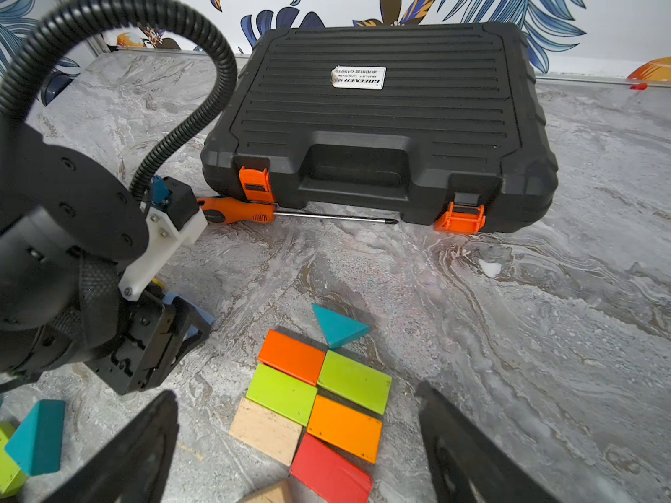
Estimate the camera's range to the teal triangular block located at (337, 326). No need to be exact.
0.26 m
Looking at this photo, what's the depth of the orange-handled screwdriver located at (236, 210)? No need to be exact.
0.33 m
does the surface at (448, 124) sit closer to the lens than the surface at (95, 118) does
yep
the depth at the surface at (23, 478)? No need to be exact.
0.23 m
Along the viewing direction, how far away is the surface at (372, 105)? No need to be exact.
0.33 m
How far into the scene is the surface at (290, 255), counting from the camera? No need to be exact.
0.33 m
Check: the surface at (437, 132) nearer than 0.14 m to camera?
nope
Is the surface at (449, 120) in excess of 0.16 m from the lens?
yep
